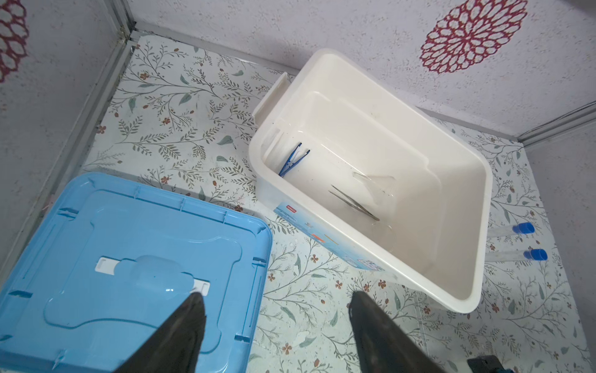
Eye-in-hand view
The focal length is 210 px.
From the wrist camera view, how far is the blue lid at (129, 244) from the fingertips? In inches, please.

13.0

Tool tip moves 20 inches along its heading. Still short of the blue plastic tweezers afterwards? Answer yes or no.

no

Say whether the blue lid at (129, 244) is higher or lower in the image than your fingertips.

higher

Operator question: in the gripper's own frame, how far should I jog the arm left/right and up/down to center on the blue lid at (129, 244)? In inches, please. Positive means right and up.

-9.1, -5.4

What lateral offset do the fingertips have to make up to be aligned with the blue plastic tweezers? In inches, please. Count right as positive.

+0.9

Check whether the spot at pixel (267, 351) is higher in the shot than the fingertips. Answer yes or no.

no

